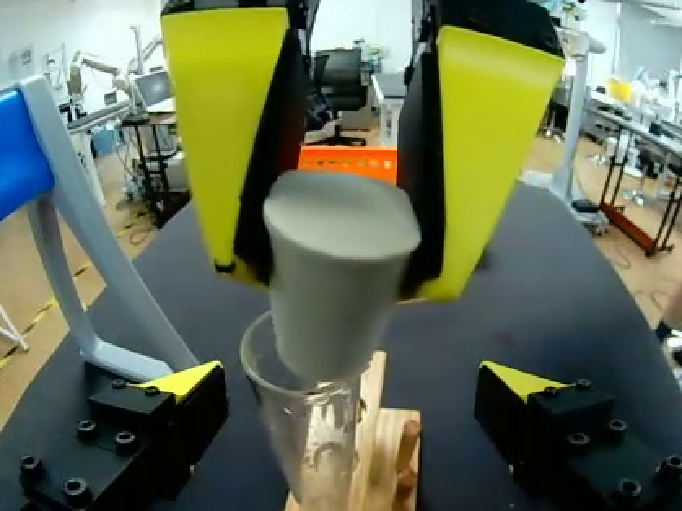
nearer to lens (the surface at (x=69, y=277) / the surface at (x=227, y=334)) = The surface at (x=69, y=277).
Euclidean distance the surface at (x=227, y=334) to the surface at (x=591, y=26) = 612.2 centimeters.
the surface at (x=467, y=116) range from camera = 7.2 centimeters.
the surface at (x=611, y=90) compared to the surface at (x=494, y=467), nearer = The surface at (x=494, y=467).
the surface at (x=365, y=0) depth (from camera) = 391.2 centimeters.
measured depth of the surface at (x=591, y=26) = 335.6 centimeters.
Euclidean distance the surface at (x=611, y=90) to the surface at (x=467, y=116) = 478.5 centimeters.
